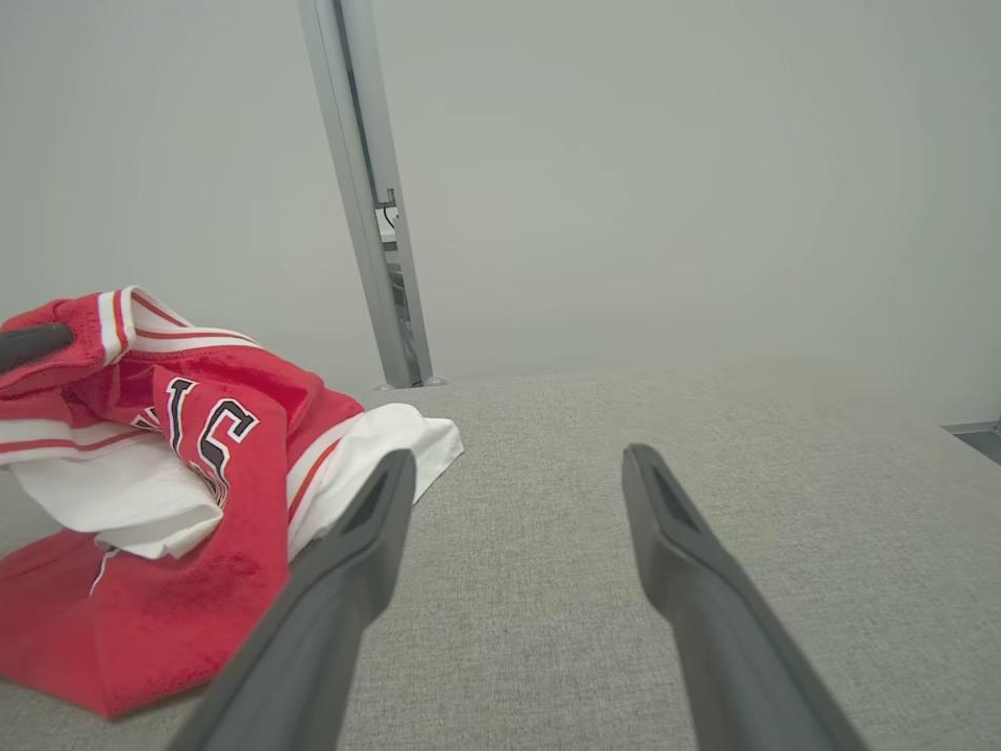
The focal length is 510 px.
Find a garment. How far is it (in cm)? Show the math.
Position in the image: (162, 426)
Edge pixels: (94, 709), (252, 341)
Size in pixels = √((252 − 94)² + (709 − 341)²) = 400 px
Real size ≈ 18.1 cm
Depth = focal length × real size / size in pixels = 510 × 18.1 / 400 = 23.1 cm
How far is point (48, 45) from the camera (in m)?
0.524
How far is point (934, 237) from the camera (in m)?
0.649
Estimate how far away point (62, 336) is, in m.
0.227
